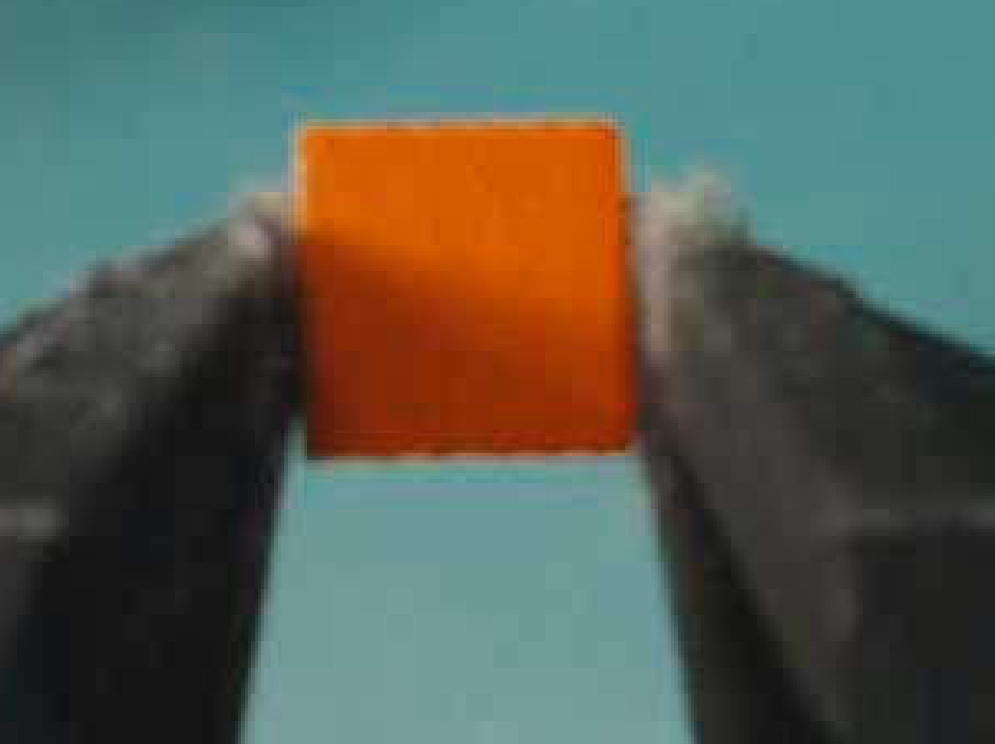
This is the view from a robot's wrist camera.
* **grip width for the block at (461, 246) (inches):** 0.9
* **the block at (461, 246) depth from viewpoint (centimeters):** 15.3
